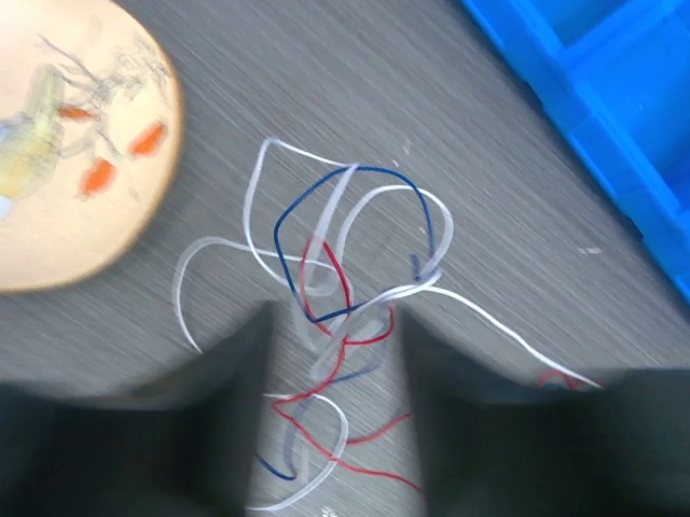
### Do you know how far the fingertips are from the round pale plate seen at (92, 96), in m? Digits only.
0.232

